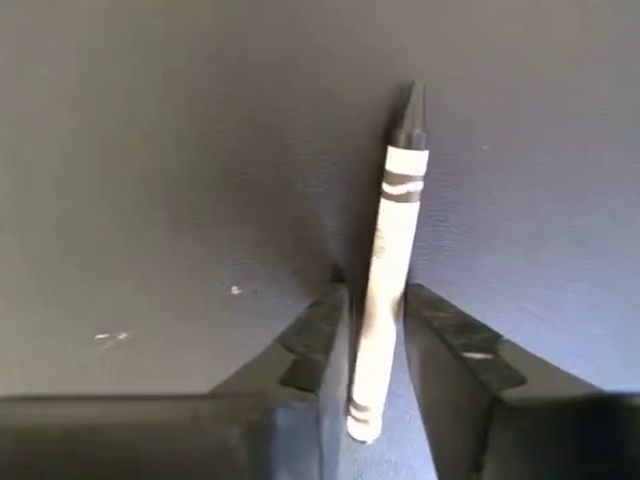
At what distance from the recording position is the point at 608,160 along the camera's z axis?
0.10m

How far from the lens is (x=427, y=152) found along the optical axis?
9.1 centimetres

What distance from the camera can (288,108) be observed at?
0.09 m

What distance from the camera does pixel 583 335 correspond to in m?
0.12

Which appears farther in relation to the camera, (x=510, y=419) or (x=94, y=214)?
(x=94, y=214)

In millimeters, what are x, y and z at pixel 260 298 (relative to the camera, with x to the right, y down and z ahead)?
(-14, 14, 102)

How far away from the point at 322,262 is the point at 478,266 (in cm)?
3.9

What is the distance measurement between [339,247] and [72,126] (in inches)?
2.36

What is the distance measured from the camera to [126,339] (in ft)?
0.33

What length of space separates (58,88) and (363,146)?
0.198 ft

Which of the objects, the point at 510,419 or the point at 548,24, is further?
the point at 548,24

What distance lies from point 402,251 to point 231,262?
0.125 ft

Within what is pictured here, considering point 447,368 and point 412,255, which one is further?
point 412,255

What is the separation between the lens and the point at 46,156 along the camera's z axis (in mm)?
86

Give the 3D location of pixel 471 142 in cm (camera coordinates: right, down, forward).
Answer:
(3.4, -2.2, 9.5)

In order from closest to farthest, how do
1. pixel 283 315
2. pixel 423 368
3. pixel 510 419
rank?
pixel 510 419 < pixel 423 368 < pixel 283 315

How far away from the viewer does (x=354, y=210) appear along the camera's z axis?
98 mm

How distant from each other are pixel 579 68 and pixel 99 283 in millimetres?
116

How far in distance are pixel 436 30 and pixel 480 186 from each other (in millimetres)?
35

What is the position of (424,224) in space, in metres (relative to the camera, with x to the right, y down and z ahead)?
(0.025, -0.004, 0.101)

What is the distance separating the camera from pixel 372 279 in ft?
0.32

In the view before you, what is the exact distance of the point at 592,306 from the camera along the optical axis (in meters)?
0.12

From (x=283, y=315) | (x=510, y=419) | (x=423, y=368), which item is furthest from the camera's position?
(x=283, y=315)
